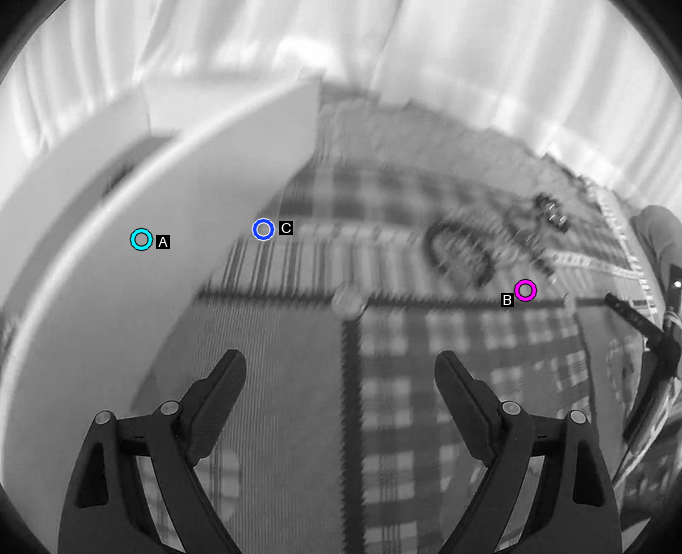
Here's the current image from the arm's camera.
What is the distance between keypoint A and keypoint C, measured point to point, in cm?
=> 11 cm
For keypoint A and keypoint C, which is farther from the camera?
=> Keypoint C
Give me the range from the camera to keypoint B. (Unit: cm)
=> 20 cm
